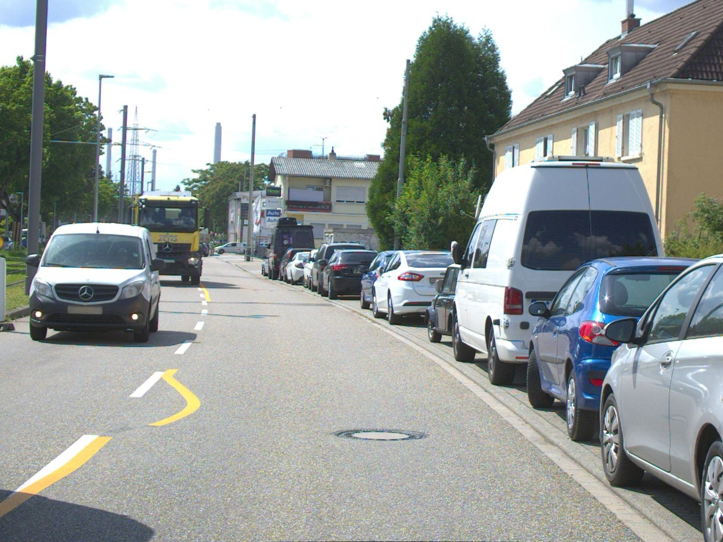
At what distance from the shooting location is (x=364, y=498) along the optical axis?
9.35 metres

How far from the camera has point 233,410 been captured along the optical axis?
1404cm

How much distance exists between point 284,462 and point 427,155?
65317 mm

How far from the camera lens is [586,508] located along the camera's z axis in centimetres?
899

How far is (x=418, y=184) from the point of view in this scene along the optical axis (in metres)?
75.7

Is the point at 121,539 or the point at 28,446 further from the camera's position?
the point at 28,446

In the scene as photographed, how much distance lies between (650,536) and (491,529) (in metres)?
0.85

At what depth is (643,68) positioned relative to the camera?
51.6 metres

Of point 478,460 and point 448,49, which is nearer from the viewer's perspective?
point 478,460

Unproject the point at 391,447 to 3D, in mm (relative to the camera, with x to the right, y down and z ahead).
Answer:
(225, 1323, 11658)

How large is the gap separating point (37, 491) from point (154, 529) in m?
1.37

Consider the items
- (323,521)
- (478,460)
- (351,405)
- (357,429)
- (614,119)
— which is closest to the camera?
(323,521)

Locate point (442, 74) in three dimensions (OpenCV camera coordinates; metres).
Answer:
(4.17, -10.05, 79.49)

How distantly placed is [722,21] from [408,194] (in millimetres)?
32910

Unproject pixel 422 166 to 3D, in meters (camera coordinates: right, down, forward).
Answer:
(3.11, -5.24, 78.32)

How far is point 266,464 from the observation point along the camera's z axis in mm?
10554

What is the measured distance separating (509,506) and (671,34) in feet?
155

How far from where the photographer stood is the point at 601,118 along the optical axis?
52.2 m

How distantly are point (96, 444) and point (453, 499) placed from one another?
10.9ft

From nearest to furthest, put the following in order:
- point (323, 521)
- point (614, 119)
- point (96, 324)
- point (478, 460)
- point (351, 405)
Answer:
point (323, 521)
point (478, 460)
point (351, 405)
point (96, 324)
point (614, 119)

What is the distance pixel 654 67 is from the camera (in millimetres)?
49588

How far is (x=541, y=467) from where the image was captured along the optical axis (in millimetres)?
10806

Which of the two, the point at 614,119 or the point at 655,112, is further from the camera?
the point at 614,119
